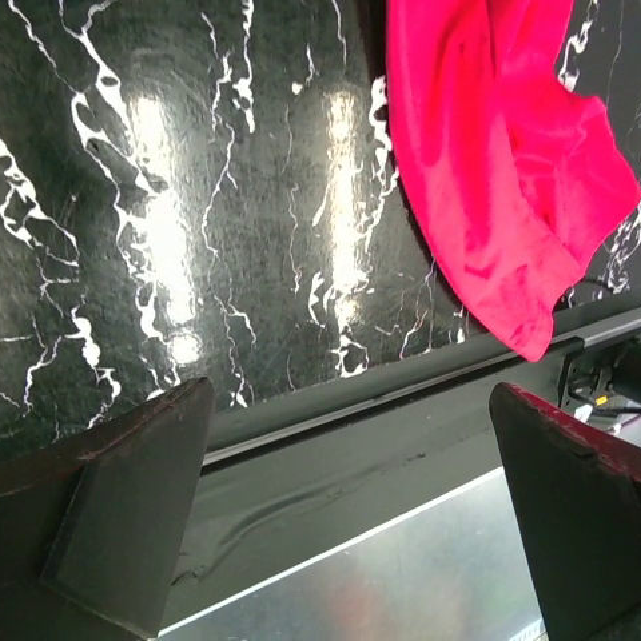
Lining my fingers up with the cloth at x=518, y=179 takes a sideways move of 12.1 cm right.
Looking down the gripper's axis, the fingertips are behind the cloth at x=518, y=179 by 25.6 cm.
